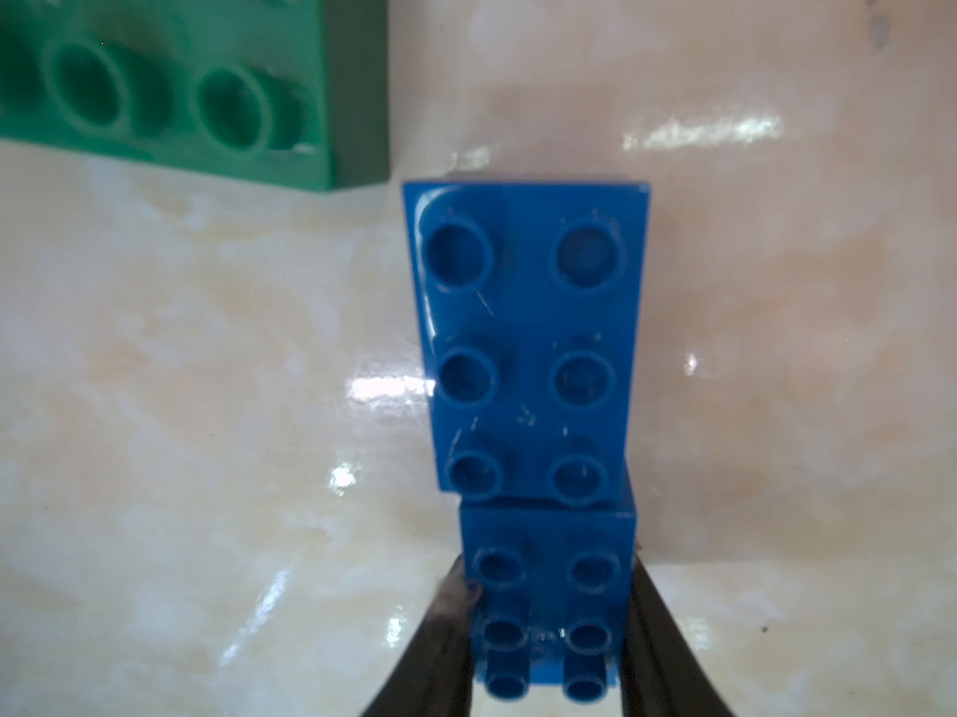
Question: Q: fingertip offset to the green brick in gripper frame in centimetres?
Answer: 3.6 centimeters left, then 9.3 centimeters up, then 0.7 centimeters back

